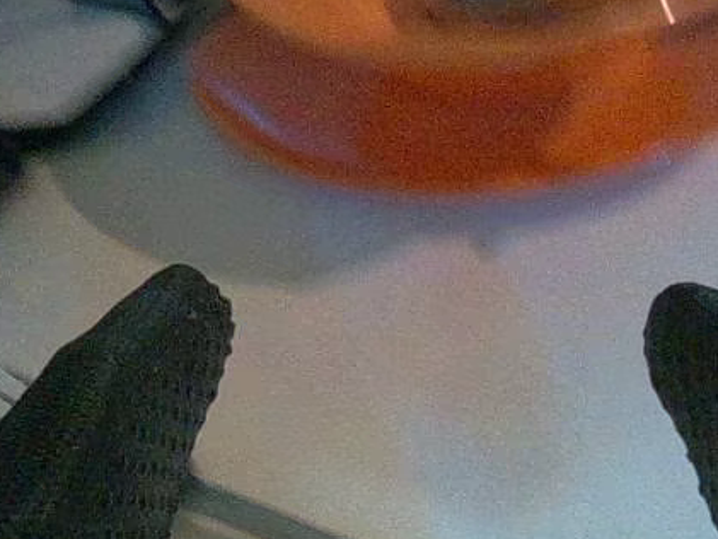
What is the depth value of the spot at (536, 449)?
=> approx. 6.6 inches
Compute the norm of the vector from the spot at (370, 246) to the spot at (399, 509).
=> approx. 3.4 inches
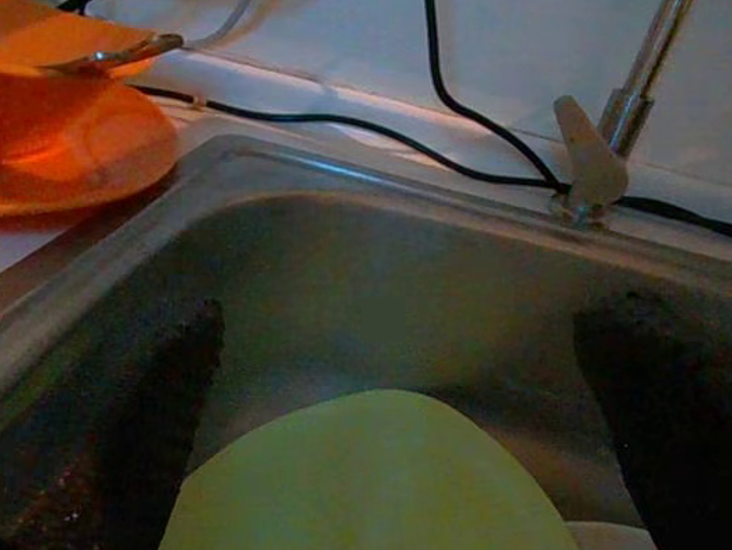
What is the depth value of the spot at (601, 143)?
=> approx. 13.7 inches
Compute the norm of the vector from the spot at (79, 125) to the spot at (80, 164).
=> approx. 1.3 inches
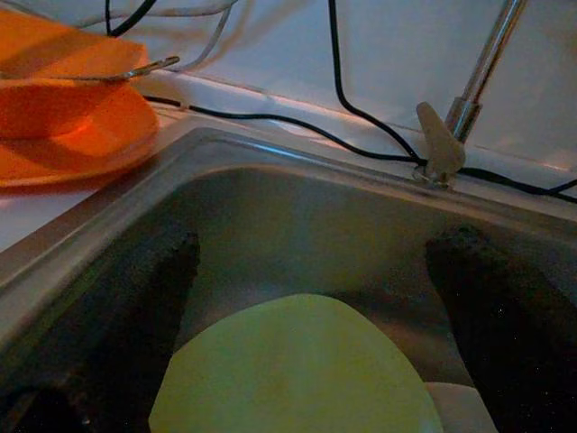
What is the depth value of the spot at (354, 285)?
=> approx. 16.2 inches
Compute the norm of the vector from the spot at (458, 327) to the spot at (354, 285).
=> approx. 12.9 inches
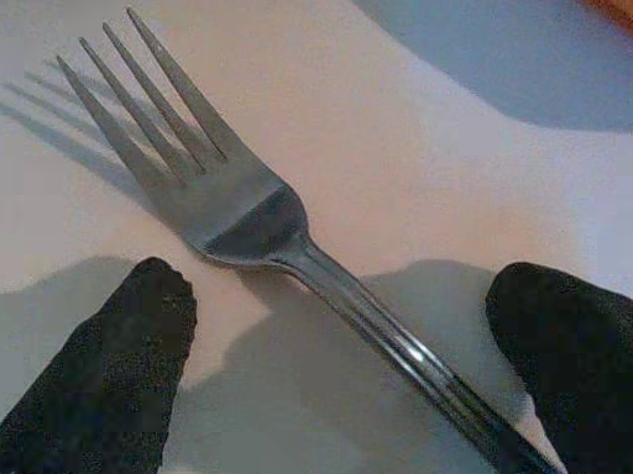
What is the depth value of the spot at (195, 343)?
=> approx. 4.3 inches
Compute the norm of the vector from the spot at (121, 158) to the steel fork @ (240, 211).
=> approx. 1.4 inches
